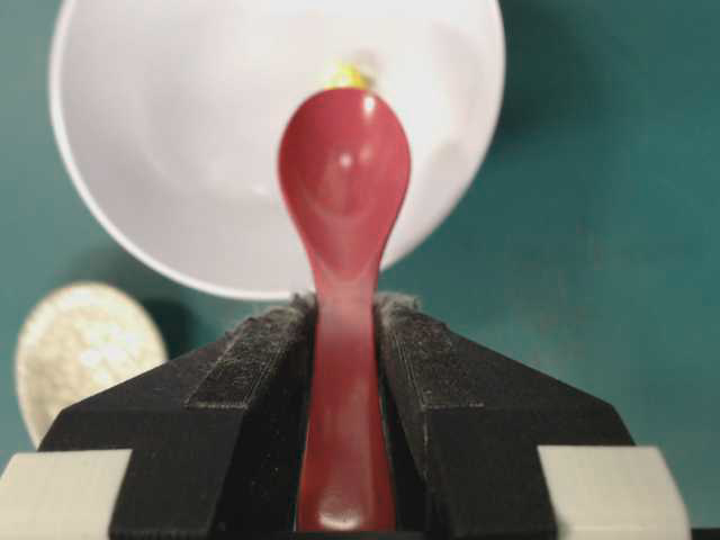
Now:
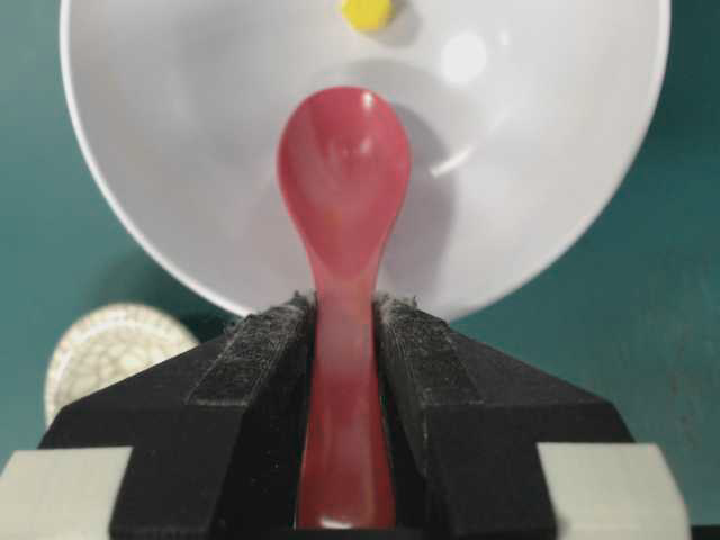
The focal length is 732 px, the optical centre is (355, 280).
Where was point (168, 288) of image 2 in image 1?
[127, 274]
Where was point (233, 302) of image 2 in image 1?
[174, 272]
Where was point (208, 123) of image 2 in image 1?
[166, 135]
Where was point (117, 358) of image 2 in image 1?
[81, 331]
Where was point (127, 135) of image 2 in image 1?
[98, 139]
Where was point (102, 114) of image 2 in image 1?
[79, 121]
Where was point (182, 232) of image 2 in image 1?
[138, 218]
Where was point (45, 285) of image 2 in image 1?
[22, 269]
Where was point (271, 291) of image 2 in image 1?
[206, 267]
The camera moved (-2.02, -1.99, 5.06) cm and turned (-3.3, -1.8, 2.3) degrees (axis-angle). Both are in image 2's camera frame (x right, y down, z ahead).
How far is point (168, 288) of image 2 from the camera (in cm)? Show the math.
Same point in image 1: (127, 274)
Lens distortion: small
Corrected for the turn = (127, 274) rotated by (3.3, 1.8, -2.3) degrees = (151, 241)
Parallax in y = 241 - 288 = -47 px
Pixels from centre = 241 - 280 = -39 px
Depth = (focal length * move down - pixels from centre * move ahead) / parallax = (732 * (-1.99) - (-39) * 5.06) / (-47) = (-1456.68 - (-197.34)) / (-47) = -1259.34 / (-47) = 26.8 cm
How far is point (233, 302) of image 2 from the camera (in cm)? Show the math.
Same point in image 1: (174, 272)
Lens distortion: small
Corrected for the turn = (174, 272) rotated by (3.3, 1.8, -2.3) degrees = (197, 237)
Parallax in y = 237 - 302 = -65 px
Pixels from centre = 237 - 280 = -43 px
Depth = (focal length * move down - pixels from centre * move ahead) / parallax = (732 * (-1.99) - (-43) * 5.06) / (-65) = (-1456.68 - (-217.58)) / (-65) = -1239.1 / (-65) = 19.1 cm
